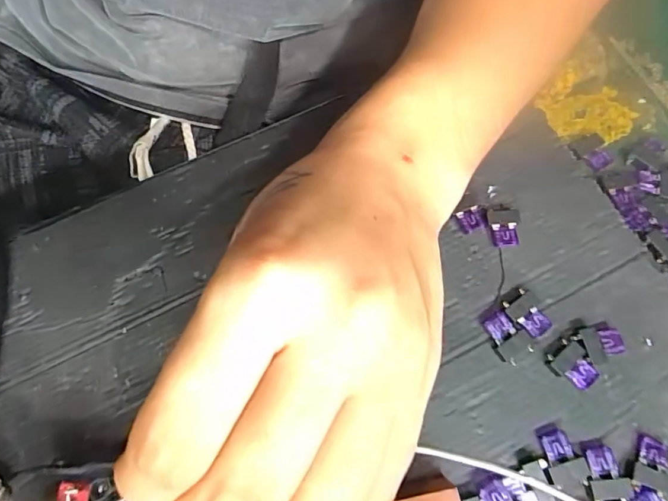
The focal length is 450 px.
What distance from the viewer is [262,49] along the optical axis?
0.301 metres

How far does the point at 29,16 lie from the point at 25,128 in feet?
0.312

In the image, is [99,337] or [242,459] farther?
[99,337]

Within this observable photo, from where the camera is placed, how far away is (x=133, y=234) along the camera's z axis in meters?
0.229

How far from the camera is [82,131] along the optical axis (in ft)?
0.984

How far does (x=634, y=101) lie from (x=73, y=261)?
0.314 meters

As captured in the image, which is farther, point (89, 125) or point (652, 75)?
point (89, 125)

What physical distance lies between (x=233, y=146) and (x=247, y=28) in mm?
87

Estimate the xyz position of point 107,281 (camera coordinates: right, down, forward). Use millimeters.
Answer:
(-112, 14, 223)

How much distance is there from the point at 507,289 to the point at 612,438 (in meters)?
0.074

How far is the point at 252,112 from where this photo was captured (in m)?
0.314

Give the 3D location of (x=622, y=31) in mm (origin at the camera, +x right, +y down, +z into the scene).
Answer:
(172, -132, 264)

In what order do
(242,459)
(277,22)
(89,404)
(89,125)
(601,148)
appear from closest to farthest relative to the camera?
(242,459) → (89,404) → (601,148) → (277,22) → (89,125)

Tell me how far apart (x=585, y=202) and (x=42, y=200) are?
33.8cm

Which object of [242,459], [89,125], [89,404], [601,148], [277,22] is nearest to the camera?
[242,459]

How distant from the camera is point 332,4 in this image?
0.888 feet

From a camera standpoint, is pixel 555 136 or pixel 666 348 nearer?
pixel 666 348

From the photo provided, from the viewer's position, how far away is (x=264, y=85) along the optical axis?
30.9 centimetres

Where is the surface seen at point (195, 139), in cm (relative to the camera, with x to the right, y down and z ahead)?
(-10.3, -8.3, 32.8)

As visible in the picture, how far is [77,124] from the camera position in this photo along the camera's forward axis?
0.300 meters

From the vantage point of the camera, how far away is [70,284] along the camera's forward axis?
0.223 meters

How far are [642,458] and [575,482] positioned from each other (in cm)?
3.0

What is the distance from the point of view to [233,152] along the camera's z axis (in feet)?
0.790
